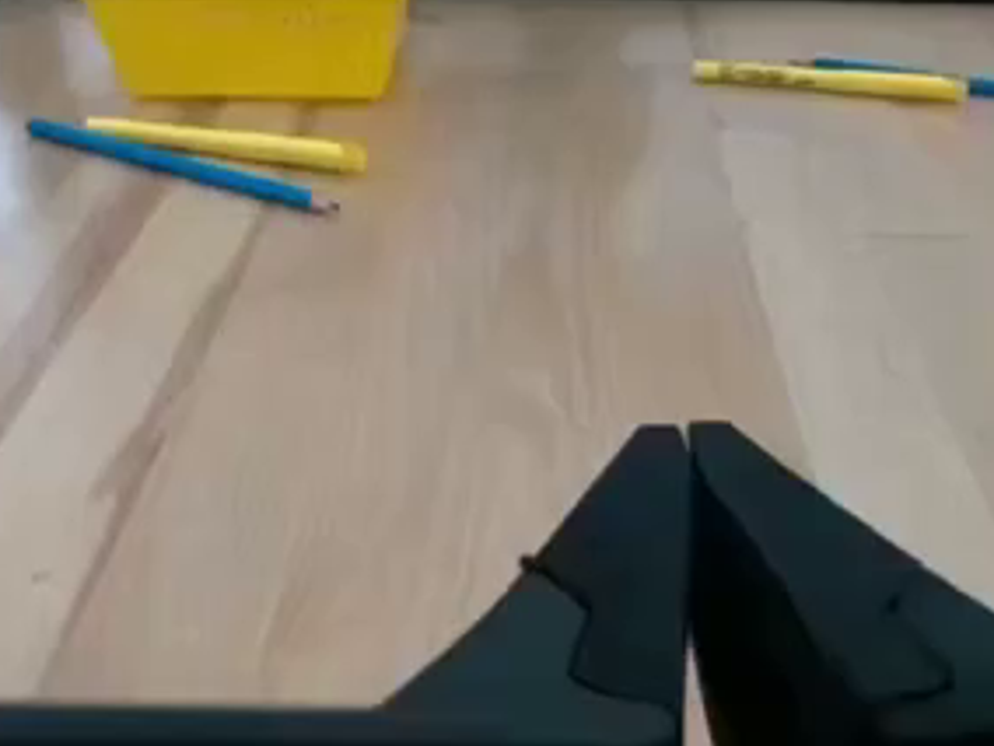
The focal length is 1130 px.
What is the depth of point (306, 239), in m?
0.433
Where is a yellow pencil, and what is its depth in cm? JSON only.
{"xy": [239, 145], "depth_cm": 48.8}
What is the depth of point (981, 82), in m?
0.579
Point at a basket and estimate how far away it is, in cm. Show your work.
Position in the image: (239, 12)
Opposite edges: (92, 11), (403, 16)
Size in pixels = √((403 − 92)² + (16 − 11)²) = 311 px
Actual size ≈ 14.2 cm
Distance = focal length × actual size / size in pixels = 1130 × 14.2 / 311 = 51.6 cm
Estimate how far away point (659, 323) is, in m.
0.387
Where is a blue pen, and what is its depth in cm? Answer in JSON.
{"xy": [68, 134], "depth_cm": 49.8}
